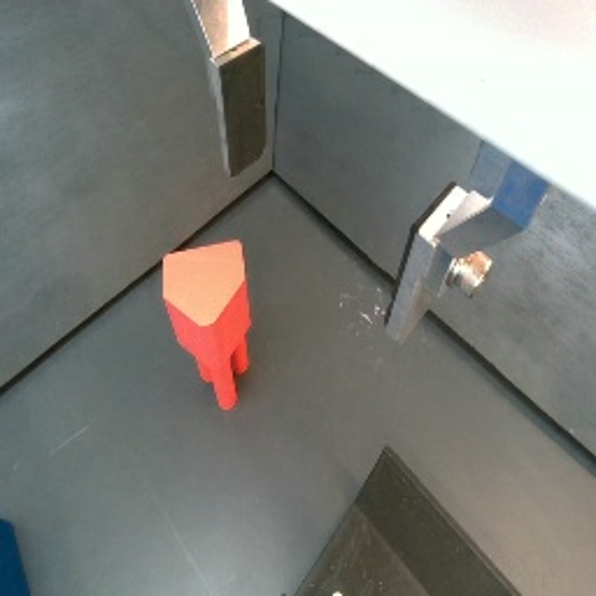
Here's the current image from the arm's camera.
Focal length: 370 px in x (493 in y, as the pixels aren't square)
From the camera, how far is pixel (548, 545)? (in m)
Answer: Roughly 0.254 m
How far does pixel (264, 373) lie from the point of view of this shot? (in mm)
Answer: Roughly 316 mm
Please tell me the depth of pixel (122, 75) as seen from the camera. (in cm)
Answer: Roughly 33.6 cm
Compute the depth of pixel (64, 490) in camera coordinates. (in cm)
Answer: Roughly 26.9 cm
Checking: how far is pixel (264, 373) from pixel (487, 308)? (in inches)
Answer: Roughly 7.7 in
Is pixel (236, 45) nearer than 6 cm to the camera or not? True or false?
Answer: False
